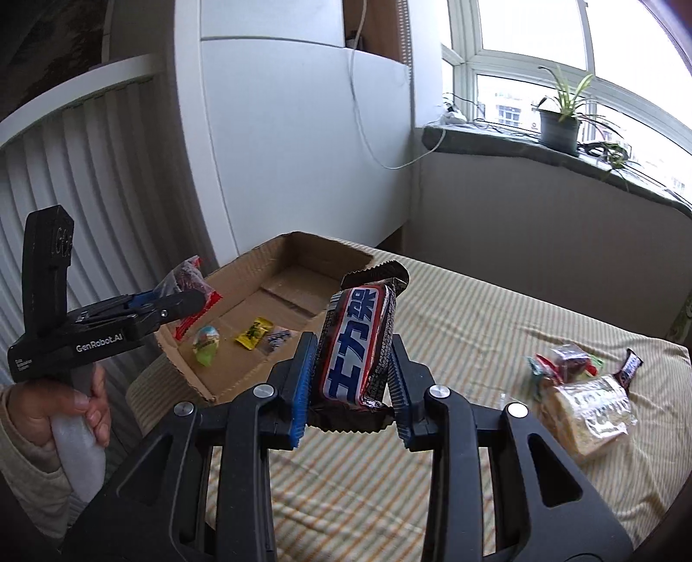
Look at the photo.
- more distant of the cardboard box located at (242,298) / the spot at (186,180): the cardboard box located at (242,298)
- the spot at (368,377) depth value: 0.091 metres
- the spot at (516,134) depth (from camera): 0.787 metres
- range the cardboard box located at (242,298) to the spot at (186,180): 0.190 metres
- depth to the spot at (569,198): 0.505 metres
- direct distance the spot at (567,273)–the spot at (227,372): 0.855 metres
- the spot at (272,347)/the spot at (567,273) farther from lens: the spot at (567,273)
